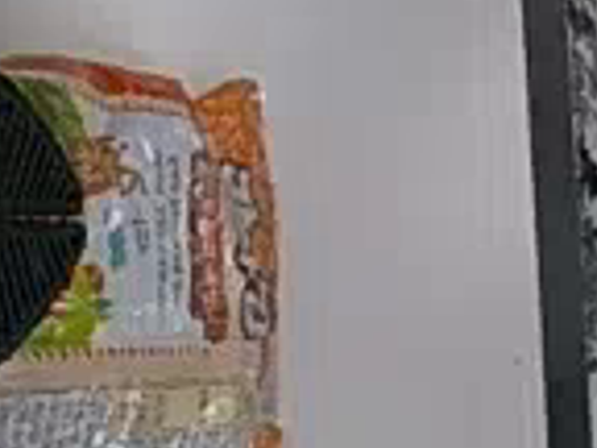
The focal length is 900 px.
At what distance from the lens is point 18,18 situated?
30.3cm

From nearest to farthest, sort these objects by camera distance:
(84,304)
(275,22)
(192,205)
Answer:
(84,304) < (192,205) < (275,22)

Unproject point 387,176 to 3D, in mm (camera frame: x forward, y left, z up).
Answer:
(444, -45, 24)

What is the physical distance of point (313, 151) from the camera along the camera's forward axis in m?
0.405

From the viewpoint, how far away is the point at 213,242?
0.860 ft

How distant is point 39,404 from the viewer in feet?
0.677

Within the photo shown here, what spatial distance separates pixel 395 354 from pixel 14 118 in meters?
0.261

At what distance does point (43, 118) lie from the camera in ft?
0.736

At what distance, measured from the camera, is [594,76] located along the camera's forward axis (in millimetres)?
2602

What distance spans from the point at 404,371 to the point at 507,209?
149 mm

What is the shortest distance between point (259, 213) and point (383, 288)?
0.149 m

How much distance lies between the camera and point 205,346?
0.824 feet

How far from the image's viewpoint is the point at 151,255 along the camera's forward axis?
23.9 centimetres

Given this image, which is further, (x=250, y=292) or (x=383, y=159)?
(x=383, y=159)

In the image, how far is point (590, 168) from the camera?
97.79 inches

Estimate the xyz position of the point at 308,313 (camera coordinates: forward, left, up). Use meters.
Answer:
(0.386, -0.005, -0.038)

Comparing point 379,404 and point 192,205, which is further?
point 379,404

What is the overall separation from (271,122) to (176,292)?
0.157 m

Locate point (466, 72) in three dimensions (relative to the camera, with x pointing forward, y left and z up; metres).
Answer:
(0.519, -0.099, 0.088)

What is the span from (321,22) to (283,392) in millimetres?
174

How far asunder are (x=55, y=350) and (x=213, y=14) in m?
0.199

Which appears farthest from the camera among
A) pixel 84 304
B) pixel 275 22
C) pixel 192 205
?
pixel 275 22
